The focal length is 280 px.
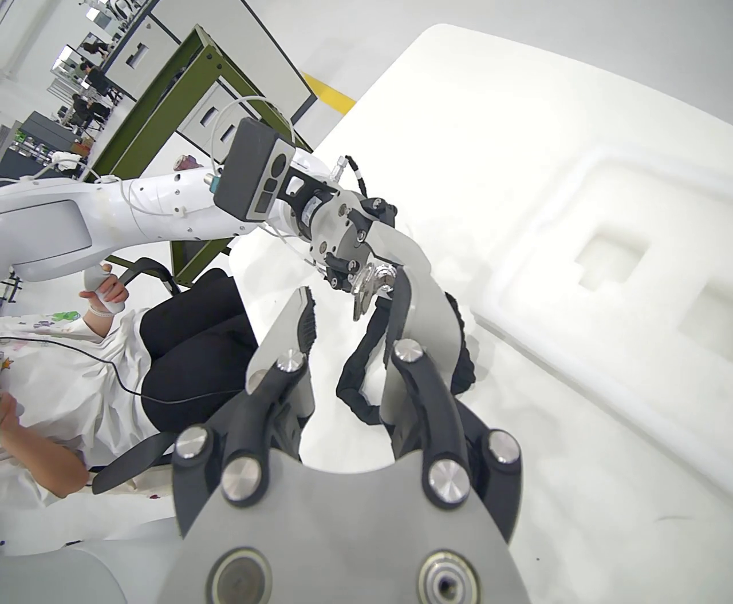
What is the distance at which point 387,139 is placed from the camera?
1.412 ft

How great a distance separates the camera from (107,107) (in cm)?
410.4

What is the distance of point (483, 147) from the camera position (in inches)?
13.35

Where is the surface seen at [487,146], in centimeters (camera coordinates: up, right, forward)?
(18.7, 17.3, 33.7)

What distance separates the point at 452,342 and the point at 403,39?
1.974 metres

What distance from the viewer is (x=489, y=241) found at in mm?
306

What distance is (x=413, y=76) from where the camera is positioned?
0.434 meters

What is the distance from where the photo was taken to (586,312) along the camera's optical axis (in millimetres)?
214

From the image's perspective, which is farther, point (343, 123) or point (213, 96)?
point (213, 96)

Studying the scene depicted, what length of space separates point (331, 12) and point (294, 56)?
0.438 m

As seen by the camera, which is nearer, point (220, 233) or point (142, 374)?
point (220, 233)

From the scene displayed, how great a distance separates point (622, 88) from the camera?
0.863ft

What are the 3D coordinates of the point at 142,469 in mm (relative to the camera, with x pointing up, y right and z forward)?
(-338, -398, 497)

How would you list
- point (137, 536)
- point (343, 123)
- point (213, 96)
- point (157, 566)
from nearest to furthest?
point (157, 566) < point (137, 536) < point (343, 123) < point (213, 96)

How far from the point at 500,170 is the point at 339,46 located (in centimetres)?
211.6

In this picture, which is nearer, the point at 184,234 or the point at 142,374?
the point at 184,234

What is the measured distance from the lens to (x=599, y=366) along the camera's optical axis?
7.75 inches

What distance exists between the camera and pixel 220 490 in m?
0.054

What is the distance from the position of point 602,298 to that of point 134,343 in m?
0.887

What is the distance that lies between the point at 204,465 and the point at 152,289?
2697 millimetres

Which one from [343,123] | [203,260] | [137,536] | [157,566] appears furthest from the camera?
[203,260]

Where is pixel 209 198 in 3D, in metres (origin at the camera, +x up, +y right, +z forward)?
(0.105, -0.160, 0.305)

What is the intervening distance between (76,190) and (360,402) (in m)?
0.413
